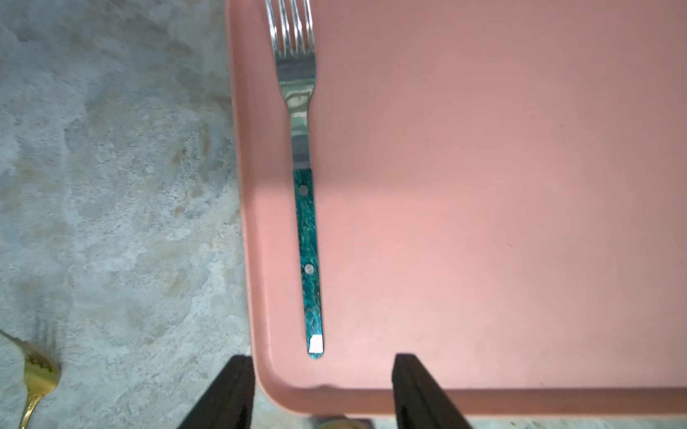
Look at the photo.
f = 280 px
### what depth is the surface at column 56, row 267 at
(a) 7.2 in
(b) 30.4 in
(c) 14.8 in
a

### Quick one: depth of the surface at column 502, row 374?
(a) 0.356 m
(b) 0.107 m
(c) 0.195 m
c

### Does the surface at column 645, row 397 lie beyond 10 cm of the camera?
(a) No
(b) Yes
b

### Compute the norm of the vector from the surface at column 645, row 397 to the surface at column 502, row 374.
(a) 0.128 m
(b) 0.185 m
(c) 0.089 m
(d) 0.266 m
c

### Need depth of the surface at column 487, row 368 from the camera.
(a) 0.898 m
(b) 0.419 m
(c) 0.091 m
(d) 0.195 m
d

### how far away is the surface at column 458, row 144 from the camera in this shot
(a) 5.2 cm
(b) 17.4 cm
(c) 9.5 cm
b

